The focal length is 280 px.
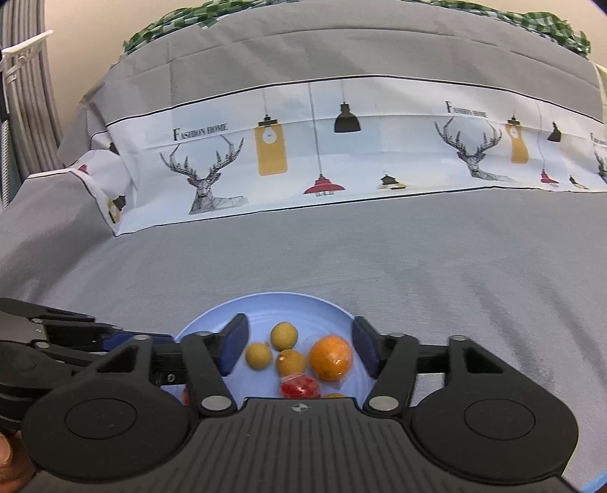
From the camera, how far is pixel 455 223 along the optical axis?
1.335 ft

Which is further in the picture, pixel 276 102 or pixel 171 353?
pixel 276 102

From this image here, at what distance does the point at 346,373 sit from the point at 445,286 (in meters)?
0.167

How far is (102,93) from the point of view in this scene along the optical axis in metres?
0.505

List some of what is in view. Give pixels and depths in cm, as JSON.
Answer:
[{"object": "plate", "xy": [296, 303], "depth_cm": 29.0}, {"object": "longan", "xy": [283, 335], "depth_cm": 25.7}, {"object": "red fruit", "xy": [300, 388], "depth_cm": 20.1}]

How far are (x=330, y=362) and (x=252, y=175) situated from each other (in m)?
0.464

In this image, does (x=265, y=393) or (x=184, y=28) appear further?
(x=184, y=28)

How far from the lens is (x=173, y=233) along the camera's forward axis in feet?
1.583

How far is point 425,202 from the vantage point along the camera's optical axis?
1.541 feet

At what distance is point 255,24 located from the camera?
0.474m

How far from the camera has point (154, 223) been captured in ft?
1.735

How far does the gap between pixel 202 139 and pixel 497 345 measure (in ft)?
2.105

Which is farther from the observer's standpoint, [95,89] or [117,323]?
[95,89]

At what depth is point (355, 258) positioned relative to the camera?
0.370m

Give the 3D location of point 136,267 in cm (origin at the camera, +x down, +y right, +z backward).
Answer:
(2.2, -26.7, -40.6)

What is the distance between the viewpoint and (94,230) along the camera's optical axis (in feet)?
1.473

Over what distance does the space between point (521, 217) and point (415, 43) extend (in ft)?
1.431

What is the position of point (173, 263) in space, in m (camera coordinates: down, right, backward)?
(0.014, -0.198, -0.406)
